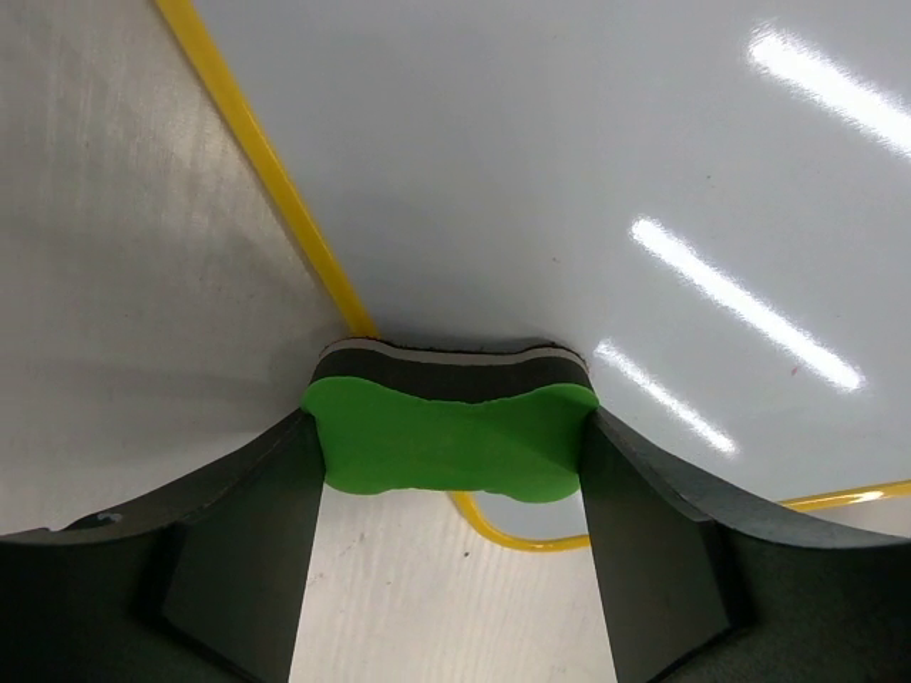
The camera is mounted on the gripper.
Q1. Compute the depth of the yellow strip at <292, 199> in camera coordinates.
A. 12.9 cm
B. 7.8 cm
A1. A

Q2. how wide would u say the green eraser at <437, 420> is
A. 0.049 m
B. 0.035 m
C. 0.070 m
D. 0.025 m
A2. B

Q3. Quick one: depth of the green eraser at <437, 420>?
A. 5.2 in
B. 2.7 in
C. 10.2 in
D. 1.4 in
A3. A

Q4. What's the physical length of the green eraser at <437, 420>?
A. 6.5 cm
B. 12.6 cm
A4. A

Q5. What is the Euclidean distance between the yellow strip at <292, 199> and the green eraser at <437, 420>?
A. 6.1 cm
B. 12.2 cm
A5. A

